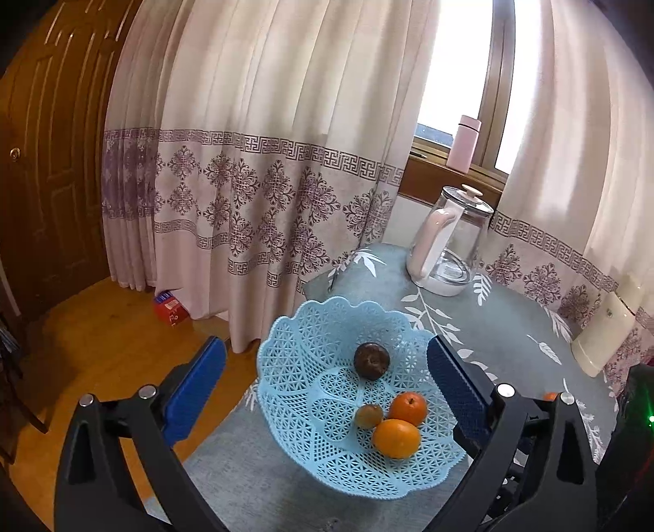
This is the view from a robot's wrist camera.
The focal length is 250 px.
> What's the z-distance of the point at (x=175, y=264) from the camera?
(A) 75.2 in (B) 41.8 in
B
> Tell me how far into the scene the point at (x=266, y=387) sits, measured from the camera.
(A) 4.0 in (B) 12.3 in (C) 21.4 in (D) 7.0 in
D
> camera to the point at (x=145, y=237) distance pls
(A) 41.9 in (B) 29.8 in
A
> Is it the case that the point at (x=337, y=102) is closer to the camera than the point at (x=377, y=283)?
(A) Yes (B) No
B
> In this picture, how far from the camera is the point at (x=252, y=388)?
(A) 16.4 in (B) 5.1 in (C) 9.1 in
C
> Tell me how far into the scene the point at (x=296, y=191) sits, measured from the camera.
(A) 26.7 in (B) 237.9 in (C) 55.4 in (D) 114.8 in
A
> In the actual world, the point at (x=296, y=191) is how far from the point at (x=266, y=387)?
(A) 44.2 in (B) 23.1 in
B
